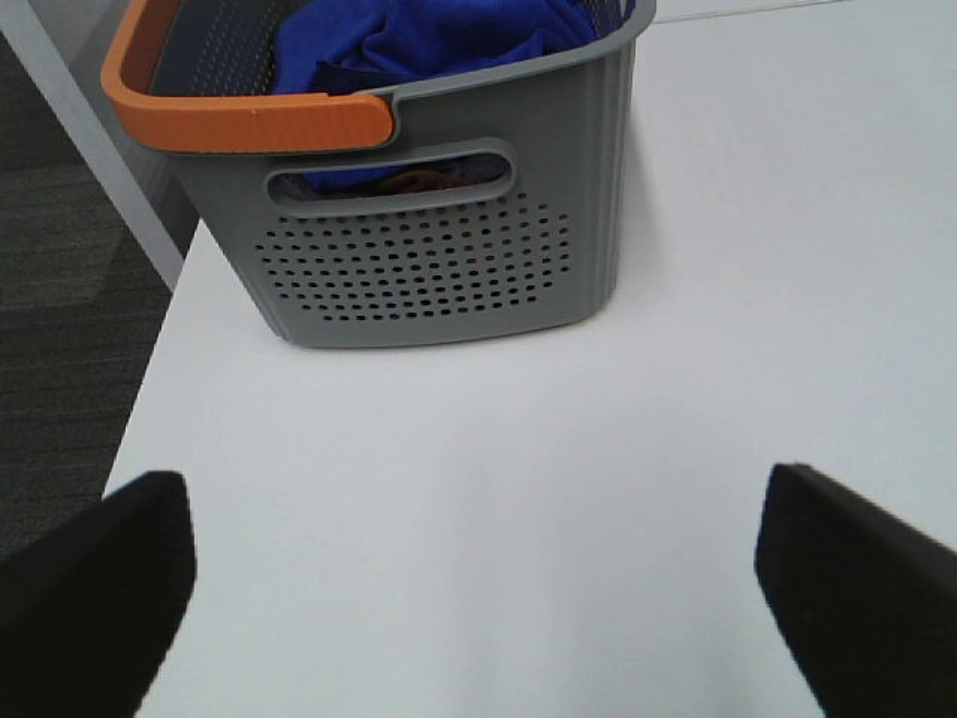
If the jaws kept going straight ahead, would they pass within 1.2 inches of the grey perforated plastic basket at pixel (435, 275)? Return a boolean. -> false
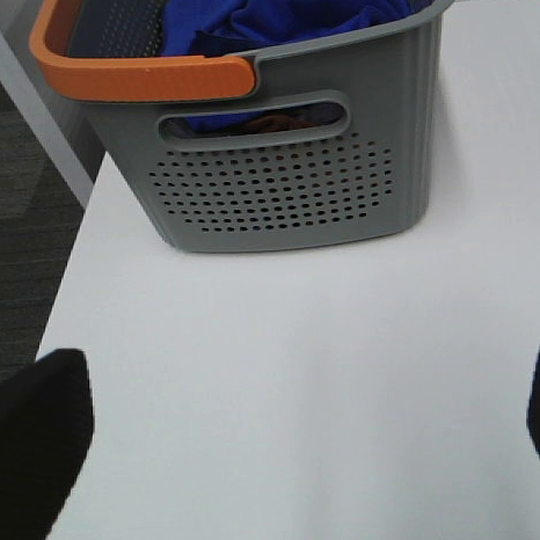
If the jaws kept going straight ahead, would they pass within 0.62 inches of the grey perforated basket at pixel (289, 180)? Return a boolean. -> false
